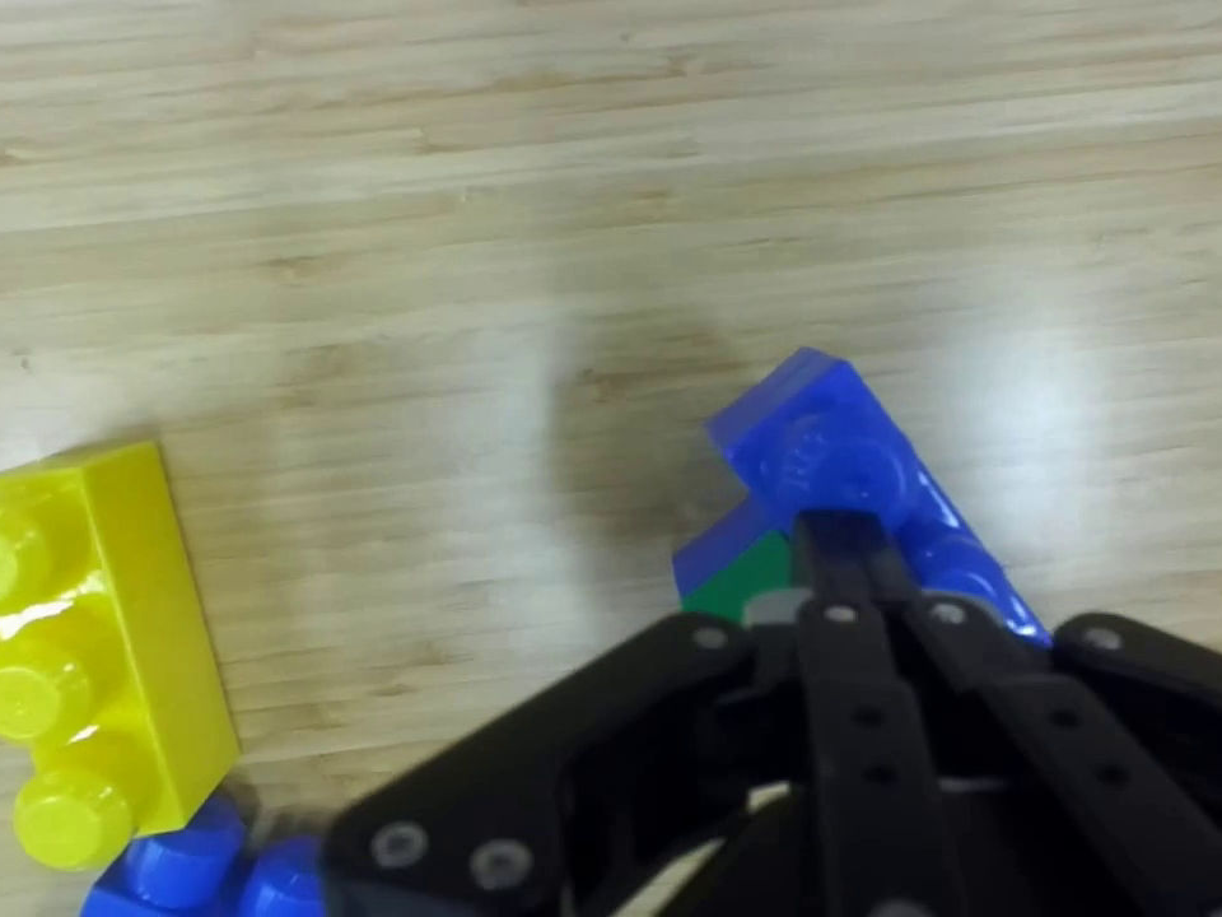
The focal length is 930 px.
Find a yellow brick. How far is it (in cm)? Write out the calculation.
Pixel: (57, 549)
Endpoints: (32, 465), (133, 836)
Size in the image = sqrt((133 - 32)**2 + (836 - 465)**2) = 385 px
Physical size ~ 9.2 cm
Depth = focal length * physical size / size in the image = 930 * 9.2 / 385 = 22.2 cm
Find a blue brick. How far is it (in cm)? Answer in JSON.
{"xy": [810, 441], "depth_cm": 16.8}
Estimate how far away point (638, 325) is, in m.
0.255
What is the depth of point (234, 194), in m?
0.241
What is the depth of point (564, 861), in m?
0.090
